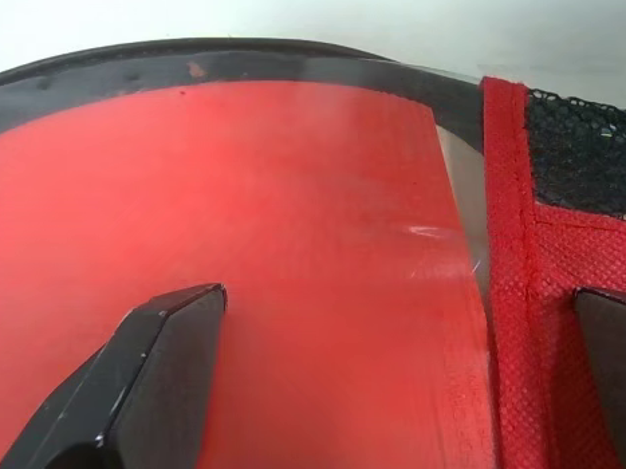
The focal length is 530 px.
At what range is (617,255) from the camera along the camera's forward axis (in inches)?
4.16

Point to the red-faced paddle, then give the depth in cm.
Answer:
(199,231), 12.8 cm

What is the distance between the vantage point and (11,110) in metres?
0.165

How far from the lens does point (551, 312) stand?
98 millimetres

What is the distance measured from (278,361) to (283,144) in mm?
65

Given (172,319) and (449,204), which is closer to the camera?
(172,319)

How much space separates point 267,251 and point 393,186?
0.113 feet

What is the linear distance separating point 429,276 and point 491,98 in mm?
55

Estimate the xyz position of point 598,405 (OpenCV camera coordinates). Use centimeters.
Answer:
(5.0, 3.0, 8.6)

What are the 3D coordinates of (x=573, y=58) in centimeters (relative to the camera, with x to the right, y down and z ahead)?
(9.9, -6.7, 19.4)

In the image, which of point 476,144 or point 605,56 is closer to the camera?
point 476,144

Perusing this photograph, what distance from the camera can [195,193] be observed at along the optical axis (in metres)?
0.136

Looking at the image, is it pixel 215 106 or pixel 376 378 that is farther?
pixel 215 106

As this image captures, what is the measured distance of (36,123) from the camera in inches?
6.30

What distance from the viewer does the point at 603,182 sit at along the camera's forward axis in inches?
4.66

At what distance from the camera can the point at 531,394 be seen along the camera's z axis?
0.293 feet

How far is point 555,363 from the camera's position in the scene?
0.092 meters

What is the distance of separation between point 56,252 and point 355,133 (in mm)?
79
